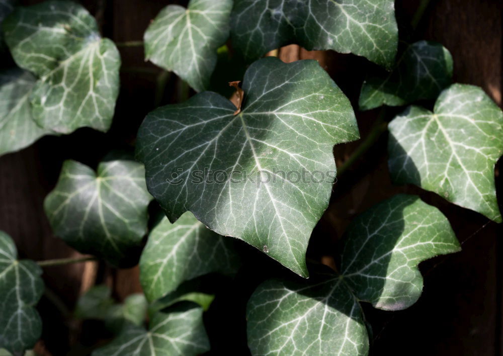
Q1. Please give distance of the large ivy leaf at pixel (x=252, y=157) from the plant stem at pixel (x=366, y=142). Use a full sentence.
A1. Between the large ivy leaf at pixel (x=252, y=157) and the plant stem at pixel (x=366, y=142), the distance is 6.3 centimeters.

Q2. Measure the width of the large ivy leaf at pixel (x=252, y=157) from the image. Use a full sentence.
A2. In reality, the large ivy leaf at pixel (x=252, y=157) is 5.9 centimeters wide.

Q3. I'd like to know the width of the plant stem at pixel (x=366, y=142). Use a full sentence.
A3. The width of the plant stem at pixel (x=366, y=142) is 0.3 centimeters.

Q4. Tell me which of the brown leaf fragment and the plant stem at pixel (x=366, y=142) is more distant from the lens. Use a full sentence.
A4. Of the two, the brown leaf fragment and the plant stem at pixel (x=366, y=142), the farther is the plant stem.

